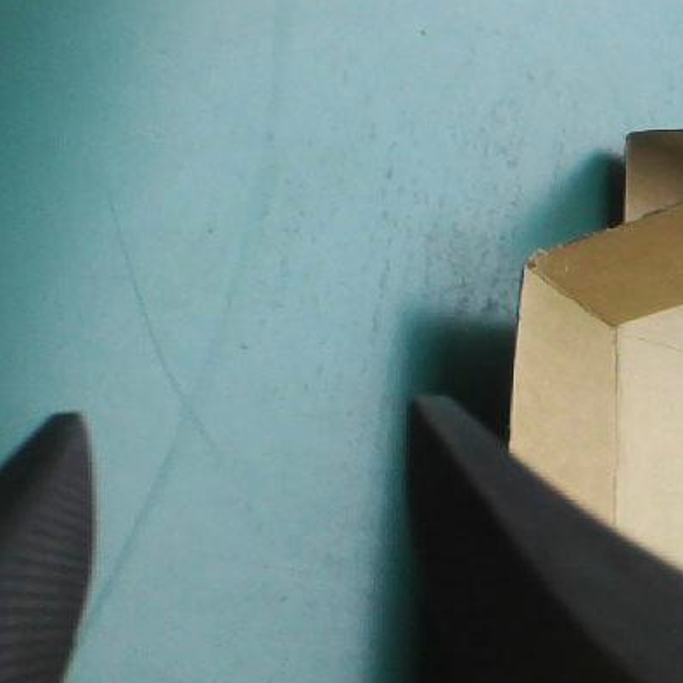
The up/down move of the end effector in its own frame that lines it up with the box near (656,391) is 15 cm down.
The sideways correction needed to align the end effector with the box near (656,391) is 21 cm to the right.
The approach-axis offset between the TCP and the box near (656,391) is 27 cm.
